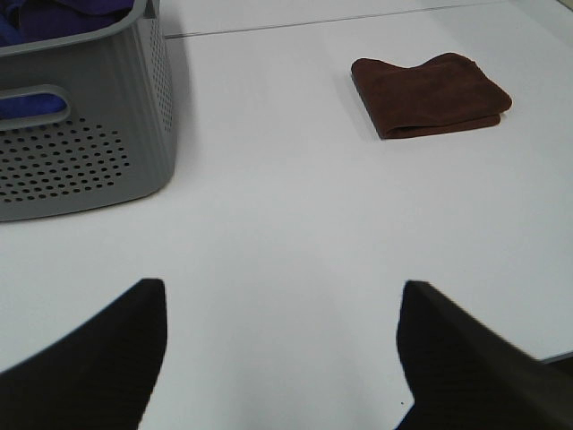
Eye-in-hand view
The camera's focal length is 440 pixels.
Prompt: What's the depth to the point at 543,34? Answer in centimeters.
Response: 69.6 cm

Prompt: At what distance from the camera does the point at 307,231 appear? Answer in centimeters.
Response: 44.3 cm

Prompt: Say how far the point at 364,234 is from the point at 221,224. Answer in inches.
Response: 5.7 in

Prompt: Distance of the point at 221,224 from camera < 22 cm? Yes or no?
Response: no

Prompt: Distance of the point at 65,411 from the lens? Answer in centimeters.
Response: 6.6 cm

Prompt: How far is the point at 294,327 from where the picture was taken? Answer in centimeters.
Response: 37.6 cm

